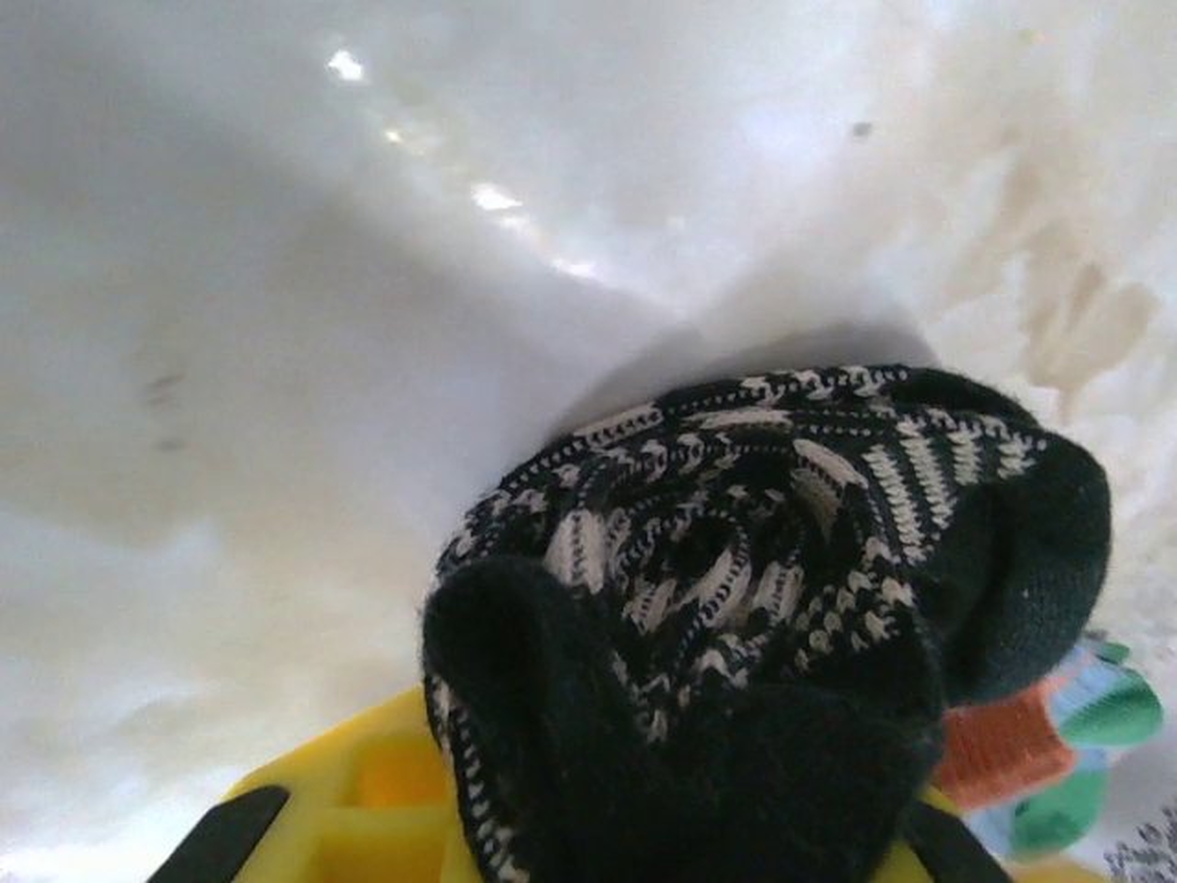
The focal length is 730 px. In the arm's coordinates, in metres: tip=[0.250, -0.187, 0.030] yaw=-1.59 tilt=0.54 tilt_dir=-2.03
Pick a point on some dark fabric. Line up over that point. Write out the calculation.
Dark fabric: pixel (708, 624)
Where the gripper would land: (521, 608)
Gap right in the image ≈ 0.013 m
Gap up in the image ≈ 0.019 m (measured in the arm's xy plane; from this camera angle, the point appears below the landing spot)
Image right, in the arm's axes = (cos(yaw), sin(yaw)) = (cos(-1.59), sin(-1.59)) = (-0.019, -1.000)
Image up, in the arm's axes = (-sin(yaw), cos(yaw)) = (1.000, -0.019)
Move = gap right · image right + gap up · image up = 0.013 · (-0.019, -1.000) + 0.019 · (1.000, -0.019) = (0.019, -0.013) m
New position = tip + move = (0.250, -0.187) + (0.019, -0.013) = (0.269, -0.200) m
Length of the move = √(0.019² + (-0.013)²) = 0.023 m
Already lined up (within 0.02 m)? 0.023 ≥ 0.02, so no
